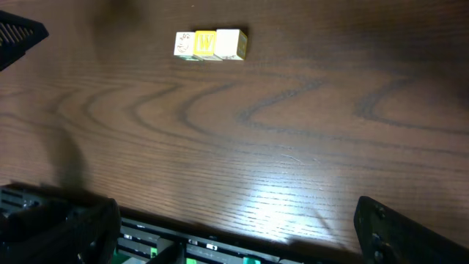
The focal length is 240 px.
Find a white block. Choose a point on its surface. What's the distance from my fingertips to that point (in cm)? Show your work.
Where the fingertips would meet: pixel (231, 218), depth ≈ 9.5 cm
White block: pixel (231, 39), depth ≈ 27.7 cm
Ahead = object depth − fingertip depth = 27.7 − 9.5 = 18.2 cm
Right of the fingertips ≈ 0.0 cm
Down from the fingertips ≈ -14.2 cm
Total distance = √(ahead² + right² + down²) = √(18.2² + 0.0² + (-14.2)²) = 23.1 cm
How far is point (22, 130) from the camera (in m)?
0.501
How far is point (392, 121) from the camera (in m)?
0.243
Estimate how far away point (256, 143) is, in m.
0.301
